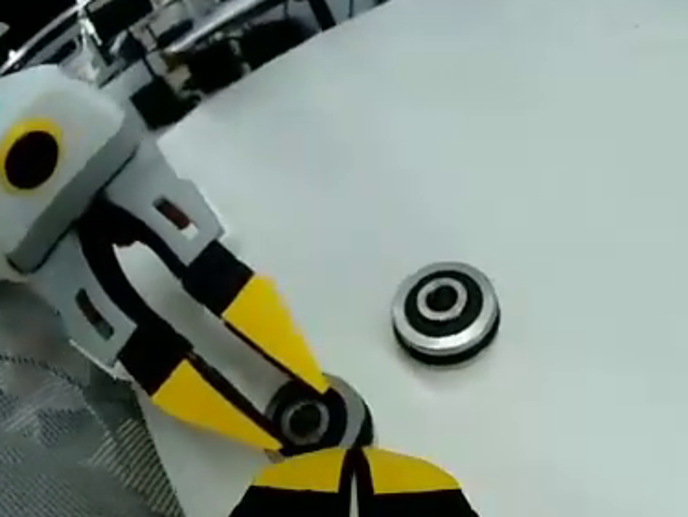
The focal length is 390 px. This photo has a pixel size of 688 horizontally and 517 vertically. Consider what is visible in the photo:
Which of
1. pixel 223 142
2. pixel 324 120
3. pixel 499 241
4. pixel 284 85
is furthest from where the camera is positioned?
pixel 284 85

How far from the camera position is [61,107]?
4.13 inches

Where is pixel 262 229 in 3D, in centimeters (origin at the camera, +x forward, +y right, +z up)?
(25.7, -5.5, 2.0)

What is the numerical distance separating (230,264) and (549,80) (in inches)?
10.69

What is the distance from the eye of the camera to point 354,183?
0.822 feet

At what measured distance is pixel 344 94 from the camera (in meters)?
0.353

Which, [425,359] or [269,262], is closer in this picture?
[425,359]

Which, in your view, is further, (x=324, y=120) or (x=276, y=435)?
(x=324, y=120)

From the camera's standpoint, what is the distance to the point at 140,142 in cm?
15.0

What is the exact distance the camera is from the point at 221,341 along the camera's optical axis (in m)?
0.205

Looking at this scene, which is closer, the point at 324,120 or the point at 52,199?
the point at 52,199

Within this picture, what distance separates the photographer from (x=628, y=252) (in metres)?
0.143

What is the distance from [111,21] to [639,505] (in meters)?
3.268

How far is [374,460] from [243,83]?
1.845ft

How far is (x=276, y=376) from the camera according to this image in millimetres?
177

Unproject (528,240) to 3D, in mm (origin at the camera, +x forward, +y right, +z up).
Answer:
(170, 88, 9)

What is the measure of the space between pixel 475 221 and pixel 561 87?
0.507 ft

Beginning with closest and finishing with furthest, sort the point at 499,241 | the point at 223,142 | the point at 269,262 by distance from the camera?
the point at 499,241
the point at 269,262
the point at 223,142

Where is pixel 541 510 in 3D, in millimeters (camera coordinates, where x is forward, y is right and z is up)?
(98, 65, -85)

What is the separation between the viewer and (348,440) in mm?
126

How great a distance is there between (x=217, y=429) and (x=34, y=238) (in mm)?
103

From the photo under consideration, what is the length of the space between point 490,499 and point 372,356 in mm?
79

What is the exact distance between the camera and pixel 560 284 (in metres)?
0.150
